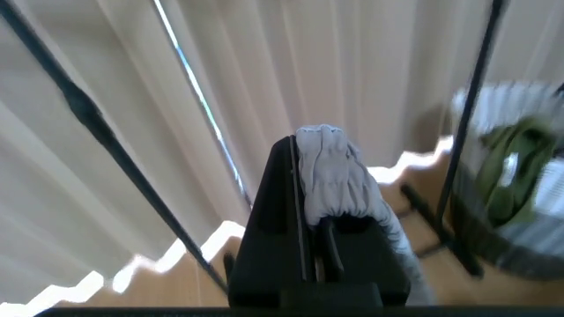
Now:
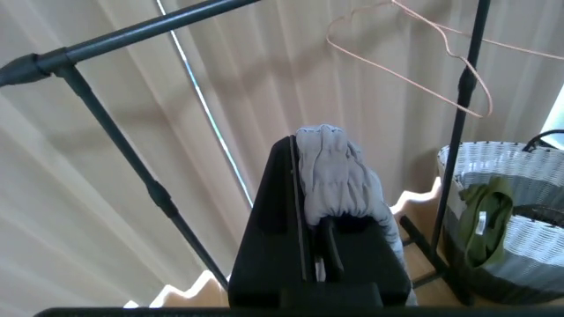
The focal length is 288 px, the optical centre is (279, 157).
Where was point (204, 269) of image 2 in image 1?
[176, 238]
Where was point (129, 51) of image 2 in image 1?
out of view
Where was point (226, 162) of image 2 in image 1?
[196, 100]
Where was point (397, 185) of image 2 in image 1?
[397, 145]
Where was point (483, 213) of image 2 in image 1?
[514, 155]
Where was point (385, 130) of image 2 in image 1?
[388, 75]
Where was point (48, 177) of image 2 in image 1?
out of view
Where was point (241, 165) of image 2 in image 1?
[215, 106]
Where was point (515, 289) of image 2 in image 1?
[537, 259]
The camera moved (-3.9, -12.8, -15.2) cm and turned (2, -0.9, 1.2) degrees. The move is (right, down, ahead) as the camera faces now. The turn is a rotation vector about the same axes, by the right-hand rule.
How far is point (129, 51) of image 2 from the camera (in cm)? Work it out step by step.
In image 1: out of view, so can't triangulate
Estimated depth ~ 66.0 cm
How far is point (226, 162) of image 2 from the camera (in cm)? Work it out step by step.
In image 1: (196, 100)
Lens distortion: small
Corrected for the turn = (196, 100) rotated by (-2, 0.9, -1.2) degrees = (200, 112)
Shift in y = 112 - 162 = -50 px
Pixels from centre = 112 - 157 = -45 px
Depth = (focal length * move down - pixels from centre * move ahead) / shift = (288 * (-12.8) - (-45) * (-15.2)) / (-50) = (-3686.4 - 684) / (-50) = -4370.4 / (-50) = 87.4 cm
